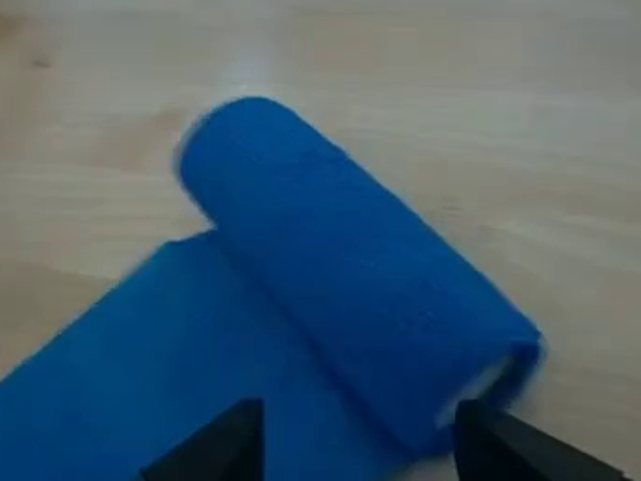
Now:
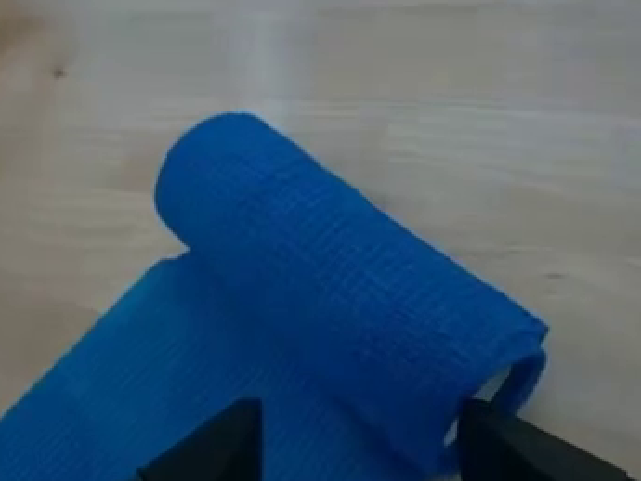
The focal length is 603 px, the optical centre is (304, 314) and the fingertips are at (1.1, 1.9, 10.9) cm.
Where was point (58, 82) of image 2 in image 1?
[41, 73]
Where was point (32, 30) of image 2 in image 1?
[16, 28]
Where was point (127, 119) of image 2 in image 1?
[110, 105]
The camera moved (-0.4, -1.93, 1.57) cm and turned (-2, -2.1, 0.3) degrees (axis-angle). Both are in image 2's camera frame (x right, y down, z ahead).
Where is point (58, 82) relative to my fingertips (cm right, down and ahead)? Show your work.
Same point in image 1: (41, 73)
Lens distortion: small
Corrected for the turn = (41, 73) rotated by (2, 2.1, -0.3) degrees = (62, 53)
Disparity in y = 53 - 82 = -29 px
Pixels from centre = 53 - 314 = -261 px
Depth = (focal length * move down - pixels from centre * move ahead) / disparity = (603 * (-1.93) - (-261) * 1.57) / (-29) = (-1163.79 - (-409.77)) / (-29) = -754.02 / (-29) = 26.0 cm
Right of the camera ~ -10.7 cm
Down from the camera ~ -10.1 cm
Offset = (right, down, depth) - fingertips = (-10.7, -10.1, 26.0) - (1.1, 1.9, 10.9) = (-11.8, -12.0, 15.1) cm
If I closed now, would that point be between the fingertips? no
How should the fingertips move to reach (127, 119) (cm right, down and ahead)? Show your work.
Same point in image 1: (110, 105)
Lens distortion: small
Corrected for the turn = (110, 105) rotated by (2, 2.1, -0.3) degrees = (131, 85)
Disparity in y = 85 - 119 = -34 px
Pixels from centre = 85 - 314 = -229 px
Depth = (focal length * move down - pixels from centre * move ahead) / disparity = (603 * (-1.93) - (-229) * 1.57) / (-34) = (-1163.79 - (-359.53)) / (-34) = -804.26 / (-34) = 23.7 cm
Right of the camera = (x - centre x) * depth / focal length = (127 - 304) * 23.7 / 603 = -7.0 cm
Down from the camera = (y - centre y) * depth / focal length = (119 - 314) * 23.7 / 603 = -7.7 cm
Offset = (right, down, depth) - fingertips = (-7.0, -7.7, 23.7) - (1.1, 1.9, 10.9) = (-8.1, -9.6, 12.8) cm
If I closed now, would that point be between the fingertips? no
